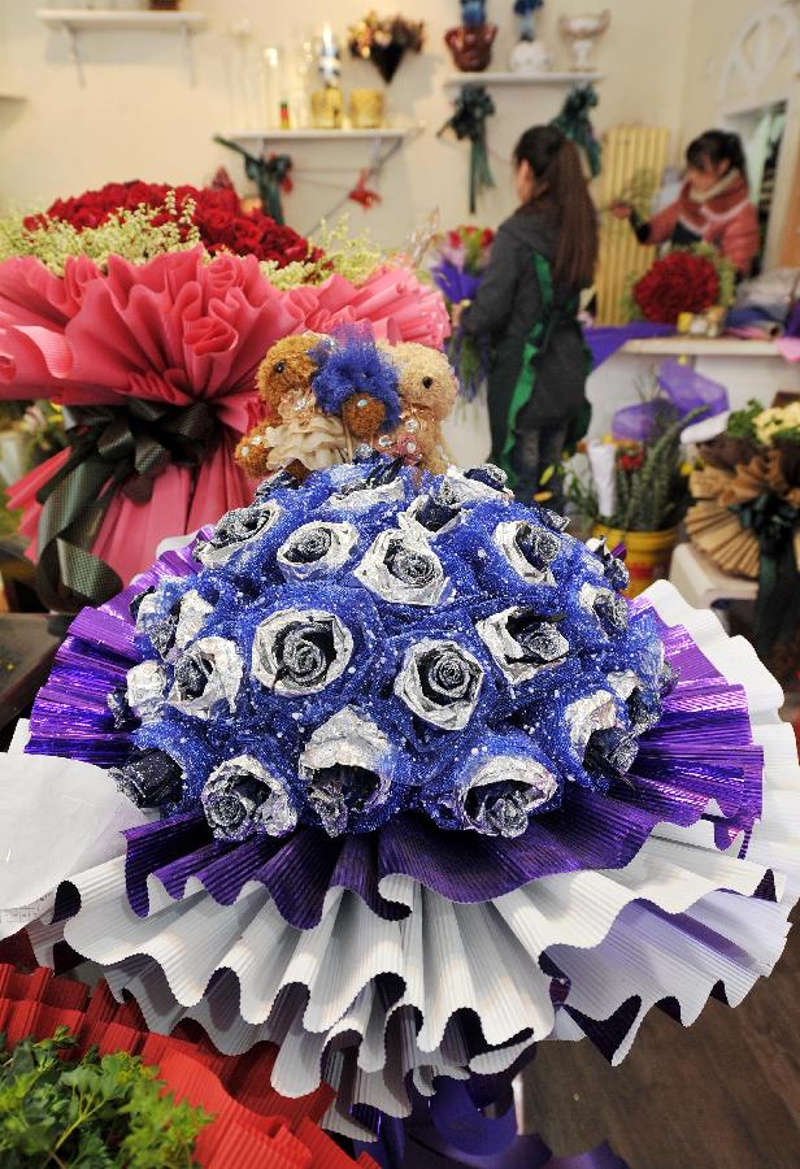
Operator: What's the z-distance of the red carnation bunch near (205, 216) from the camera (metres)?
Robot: The depth is 1.138 m.
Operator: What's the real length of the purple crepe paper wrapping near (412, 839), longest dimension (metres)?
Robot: I'd put the purple crepe paper wrapping near (412, 839) at 0.530 m.
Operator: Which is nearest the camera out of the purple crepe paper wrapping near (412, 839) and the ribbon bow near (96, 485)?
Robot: Closer: the purple crepe paper wrapping
